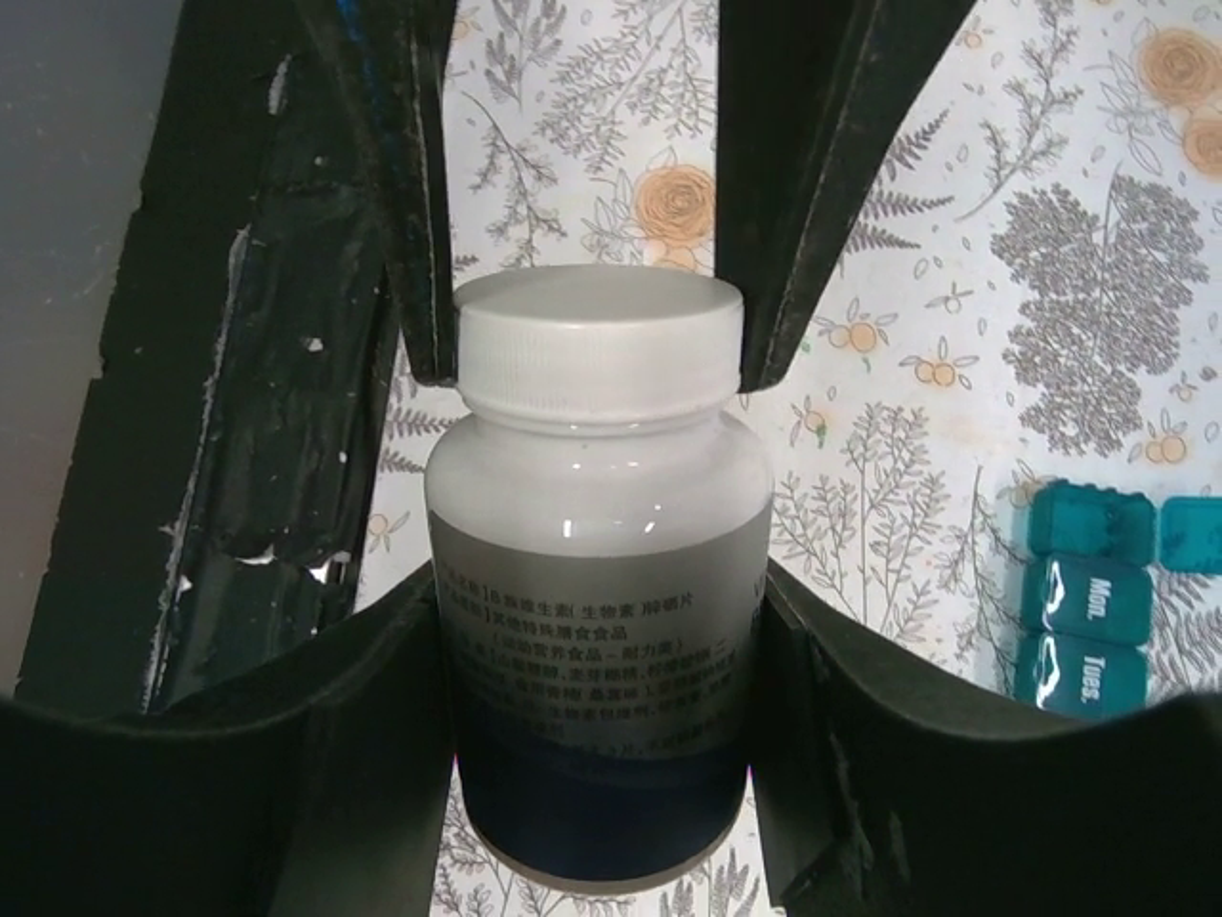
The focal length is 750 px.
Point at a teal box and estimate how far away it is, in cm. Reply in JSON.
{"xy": [1083, 679], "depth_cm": 26.4}
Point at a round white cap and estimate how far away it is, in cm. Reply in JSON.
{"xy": [583, 342], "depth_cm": 8.5}
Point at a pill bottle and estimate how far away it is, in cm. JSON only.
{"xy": [600, 497], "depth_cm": 9.1}
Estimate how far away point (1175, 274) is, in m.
0.317
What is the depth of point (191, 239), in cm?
33.3
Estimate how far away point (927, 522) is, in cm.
29.9
